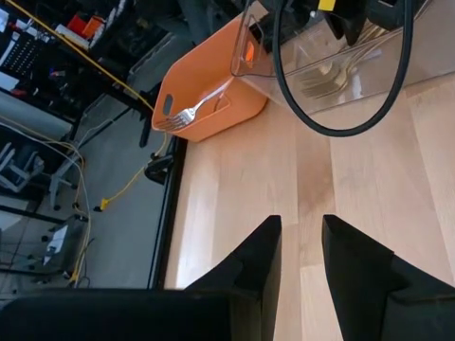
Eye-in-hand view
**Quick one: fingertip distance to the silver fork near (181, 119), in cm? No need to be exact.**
Estimated at 45cm.

